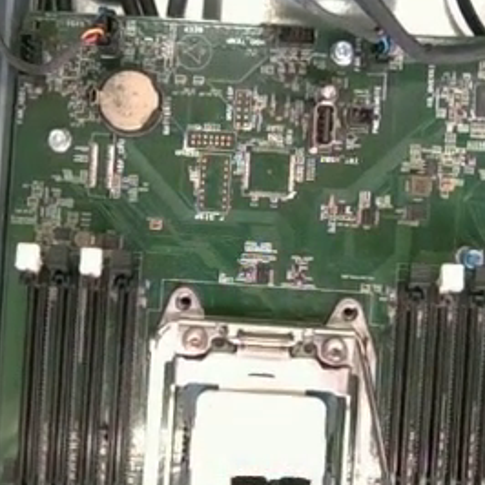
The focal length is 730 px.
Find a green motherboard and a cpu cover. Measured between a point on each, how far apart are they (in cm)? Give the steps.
Green motherboard: at (270, 175), depth ≈ 24.6 cm
Cpu cover: at (263, 347), depth ≈ 23.9 cm
Difference in the image plane ≈ 5.7 cm
Depth difference = 24.6 - 23.9 = 0.7 cm
Distance = sqrt(difference in the image plane^2 + depth difference^2) = sqrt(5.7^2 + 0.7^2) = 5.7 cm
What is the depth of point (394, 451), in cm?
24.1
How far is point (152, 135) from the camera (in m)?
0.25
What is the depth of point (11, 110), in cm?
24.9
